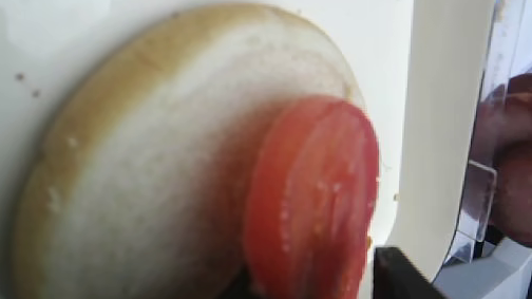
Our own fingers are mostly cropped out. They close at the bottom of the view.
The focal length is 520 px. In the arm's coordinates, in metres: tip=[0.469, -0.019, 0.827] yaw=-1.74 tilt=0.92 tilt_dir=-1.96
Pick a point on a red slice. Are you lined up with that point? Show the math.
Red slice: at (311, 197)
Where the gripper would land if lowered vertically: (227, 228)
Error right in the image ~ -0.009 m, ignoring height (the point only appears right of the landing spot because of the viewpoint)
Error up in the image ~ 0.031 m
Image right, in the arm's axes = (cos(yaw), sin(yaw)) = (cos(-1.74), sin(-1.74)) = (-0.168, -0.986)
Image up, in the arm's axes = (-sin(yaw), cos(yaw)) = (0.986, -0.168)
Move = error right * image right + error up * image up = -0.009 * (-0.168, -0.986) + 0.031 * (0.986, -0.168) = (0.032, 0.004) m
Target = tip + move = (0.469, -0.019) + (0.032, 0.004) = (0.501, -0.015) m
Length of the move = sqrt(0.032**2 + 0.004**2) = 0.032 m
Lined up (within 0.02 m)? 0.032 >= 0.02, so no
